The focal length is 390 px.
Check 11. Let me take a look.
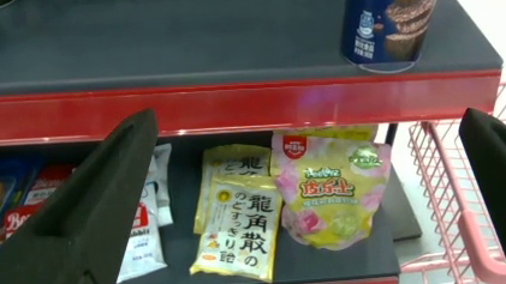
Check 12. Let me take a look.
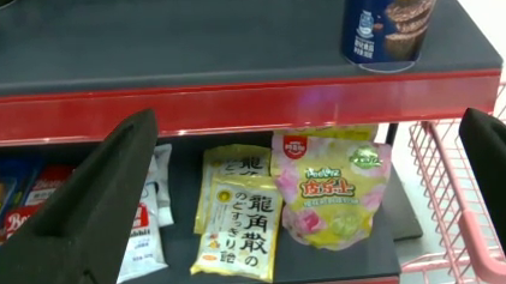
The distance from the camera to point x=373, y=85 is 305 mm.
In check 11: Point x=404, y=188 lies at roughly 1213 mm from the camera.
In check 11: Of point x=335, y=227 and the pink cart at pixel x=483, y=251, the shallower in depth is the pink cart at pixel x=483, y=251.
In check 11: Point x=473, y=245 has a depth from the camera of 413 mm.
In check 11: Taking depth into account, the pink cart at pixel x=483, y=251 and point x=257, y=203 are 374 mm apart.
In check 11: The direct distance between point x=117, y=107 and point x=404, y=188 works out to 1084 mm.
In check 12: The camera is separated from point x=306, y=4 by 391 mm.
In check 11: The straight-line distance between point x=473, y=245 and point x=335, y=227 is 231 mm.
